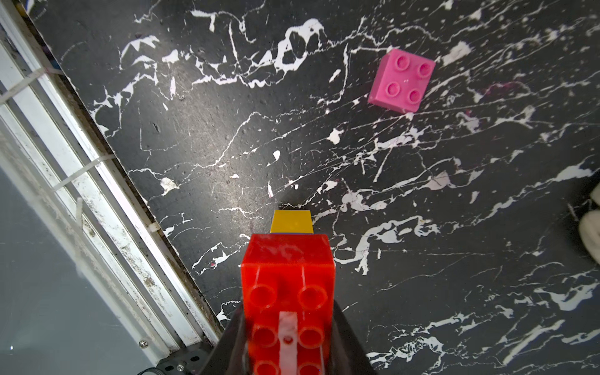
less depth (the spot at pixel (534, 118) vs the spot at pixel (88, 187)): The spot at pixel (534, 118).
the spot at pixel (503, 76)/the spot at pixel (425, 329) farther from lens: The spot at pixel (425, 329).
camera-to-spot at pixel (427, 228) distance: 19.7 centimeters.
the spot at pixel (428, 324) depth from viewpoint: 22.6 centimeters.
the spot at pixel (299, 77) distance to camera: 16.7 centimeters.
